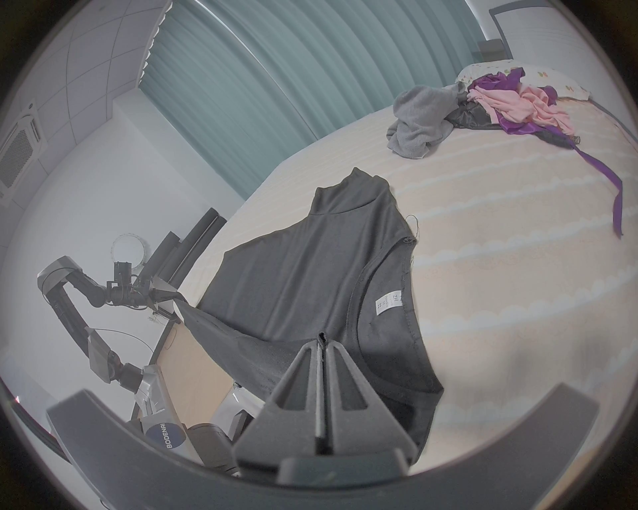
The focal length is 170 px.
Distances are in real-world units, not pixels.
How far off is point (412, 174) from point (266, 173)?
84.35 inches

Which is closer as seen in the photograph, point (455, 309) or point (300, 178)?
point (455, 309)

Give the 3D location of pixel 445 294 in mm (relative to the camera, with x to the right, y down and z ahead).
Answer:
(124, 39, 143)

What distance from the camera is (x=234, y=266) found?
47.8 centimetres

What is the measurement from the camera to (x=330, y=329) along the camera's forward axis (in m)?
0.180

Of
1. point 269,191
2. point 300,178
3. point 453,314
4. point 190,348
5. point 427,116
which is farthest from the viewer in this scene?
point 190,348

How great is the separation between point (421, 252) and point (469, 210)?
0.301 feet

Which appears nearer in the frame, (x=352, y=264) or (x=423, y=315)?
(x=423, y=315)

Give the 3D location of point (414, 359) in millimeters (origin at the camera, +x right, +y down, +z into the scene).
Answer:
(83, 91, 123)

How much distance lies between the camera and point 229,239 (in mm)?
712

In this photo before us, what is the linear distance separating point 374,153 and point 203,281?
74.0 cm

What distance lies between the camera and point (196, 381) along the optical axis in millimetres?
930

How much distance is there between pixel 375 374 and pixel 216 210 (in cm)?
270.0

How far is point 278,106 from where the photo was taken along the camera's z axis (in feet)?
4.268

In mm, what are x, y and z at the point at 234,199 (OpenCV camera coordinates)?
(-1303, -856, 2451)

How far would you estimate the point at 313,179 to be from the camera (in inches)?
22.45

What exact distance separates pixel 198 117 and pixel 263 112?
0.947 metres

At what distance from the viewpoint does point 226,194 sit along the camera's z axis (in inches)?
92.36

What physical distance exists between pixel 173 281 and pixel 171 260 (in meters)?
0.265

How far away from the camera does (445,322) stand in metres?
0.128

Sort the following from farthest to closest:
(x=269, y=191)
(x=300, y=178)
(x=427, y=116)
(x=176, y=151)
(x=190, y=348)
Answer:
(x=176, y=151)
(x=190, y=348)
(x=269, y=191)
(x=300, y=178)
(x=427, y=116)

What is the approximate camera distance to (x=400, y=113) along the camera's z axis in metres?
0.301

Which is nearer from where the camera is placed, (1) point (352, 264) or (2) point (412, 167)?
(1) point (352, 264)
